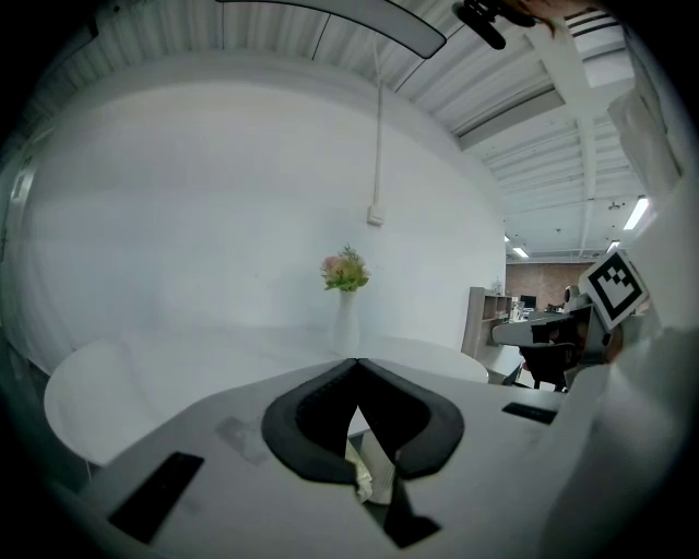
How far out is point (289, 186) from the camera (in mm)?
702

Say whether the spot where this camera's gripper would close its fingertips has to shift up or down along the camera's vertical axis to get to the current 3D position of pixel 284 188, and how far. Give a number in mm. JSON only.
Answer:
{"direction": "up", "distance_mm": 481}

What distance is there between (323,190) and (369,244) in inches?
13.96

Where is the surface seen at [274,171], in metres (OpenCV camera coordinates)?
(-0.375, -0.514, 0.674)

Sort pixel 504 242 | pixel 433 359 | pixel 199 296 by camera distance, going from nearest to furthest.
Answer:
pixel 433 359, pixel 199 296, pixel 504 242

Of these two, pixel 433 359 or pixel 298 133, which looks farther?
pixel 298 133

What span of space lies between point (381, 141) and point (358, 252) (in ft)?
2.302

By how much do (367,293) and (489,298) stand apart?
1.175 meters

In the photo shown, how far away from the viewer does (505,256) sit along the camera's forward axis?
4.027 feet

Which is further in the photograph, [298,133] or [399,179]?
[399,179]

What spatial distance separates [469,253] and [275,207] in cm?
127.6

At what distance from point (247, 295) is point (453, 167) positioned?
155.9cm

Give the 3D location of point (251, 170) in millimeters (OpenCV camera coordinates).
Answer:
(-485, -519, 642)

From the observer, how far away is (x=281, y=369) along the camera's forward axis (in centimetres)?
30.5

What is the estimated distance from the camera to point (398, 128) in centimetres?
83.0

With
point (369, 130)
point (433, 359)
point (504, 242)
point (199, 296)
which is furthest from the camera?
point (504, 242)

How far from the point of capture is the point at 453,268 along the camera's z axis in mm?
1020

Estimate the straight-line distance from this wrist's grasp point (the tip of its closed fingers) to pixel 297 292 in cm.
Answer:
69.4

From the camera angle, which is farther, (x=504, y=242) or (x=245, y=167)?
(x=504, y=242)

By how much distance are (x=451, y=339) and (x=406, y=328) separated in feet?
1.488

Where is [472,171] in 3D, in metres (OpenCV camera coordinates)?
(0.986, -0.873, 1.037)

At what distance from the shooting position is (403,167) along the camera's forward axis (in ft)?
2.821

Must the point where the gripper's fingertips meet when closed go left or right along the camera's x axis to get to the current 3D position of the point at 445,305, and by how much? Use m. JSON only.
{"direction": "right", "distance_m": 0.619}

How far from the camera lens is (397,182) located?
85.5cm

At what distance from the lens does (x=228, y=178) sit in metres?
0.613

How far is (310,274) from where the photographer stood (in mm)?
764

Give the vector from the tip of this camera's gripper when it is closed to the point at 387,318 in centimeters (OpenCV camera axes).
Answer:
(18.8, 17.3, 79.0)
